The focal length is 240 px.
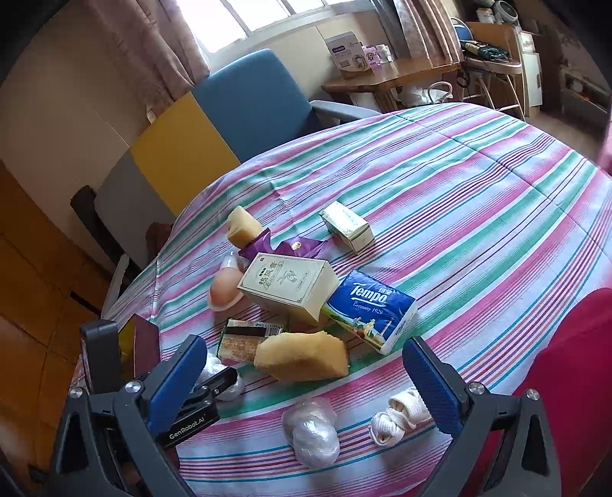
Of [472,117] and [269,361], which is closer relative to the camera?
[269,361]

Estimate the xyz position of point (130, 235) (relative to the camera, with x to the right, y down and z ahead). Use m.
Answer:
(-0.862, -0.159, 0.927)

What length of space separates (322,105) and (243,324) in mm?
884

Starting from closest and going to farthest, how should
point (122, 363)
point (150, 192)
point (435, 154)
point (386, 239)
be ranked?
point (386, 239) < point (435, 154) < point (122, 363) < point (150, 192)

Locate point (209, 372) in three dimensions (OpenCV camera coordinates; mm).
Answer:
(-100, 112, 219)

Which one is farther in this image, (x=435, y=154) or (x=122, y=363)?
(x=122, y=363)

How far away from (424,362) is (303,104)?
99.8 cm

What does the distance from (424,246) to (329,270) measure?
0.111 meters

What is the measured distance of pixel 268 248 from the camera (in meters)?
0.315

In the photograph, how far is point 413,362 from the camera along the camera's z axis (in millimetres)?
94

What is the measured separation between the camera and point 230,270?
31.2cm

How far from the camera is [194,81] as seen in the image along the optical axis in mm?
721

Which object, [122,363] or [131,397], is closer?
[131,397]

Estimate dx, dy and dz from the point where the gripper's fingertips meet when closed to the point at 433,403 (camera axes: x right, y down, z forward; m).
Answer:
(0.050, 0.017, -0.058)

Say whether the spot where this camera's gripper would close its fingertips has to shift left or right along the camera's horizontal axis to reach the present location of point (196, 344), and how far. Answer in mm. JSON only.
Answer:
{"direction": "left", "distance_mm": 52}

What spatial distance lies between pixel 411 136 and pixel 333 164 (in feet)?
0.551

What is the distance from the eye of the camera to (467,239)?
21.0cm

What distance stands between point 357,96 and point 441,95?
514 mm

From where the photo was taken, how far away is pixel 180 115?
0.718 meters

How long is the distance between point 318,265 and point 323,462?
17.3 cm

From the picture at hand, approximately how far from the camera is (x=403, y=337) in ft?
0.626

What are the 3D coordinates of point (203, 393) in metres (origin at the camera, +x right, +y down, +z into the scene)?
(-0.088, 0.110, 0.170)

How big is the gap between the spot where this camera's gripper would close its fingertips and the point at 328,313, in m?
0.088

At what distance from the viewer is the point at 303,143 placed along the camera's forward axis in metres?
0.465

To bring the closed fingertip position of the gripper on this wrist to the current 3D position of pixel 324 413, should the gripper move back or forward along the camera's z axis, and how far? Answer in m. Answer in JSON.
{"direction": "forward", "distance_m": 0.031}

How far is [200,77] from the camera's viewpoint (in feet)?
2.317

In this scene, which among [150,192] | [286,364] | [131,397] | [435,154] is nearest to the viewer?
[131,397]
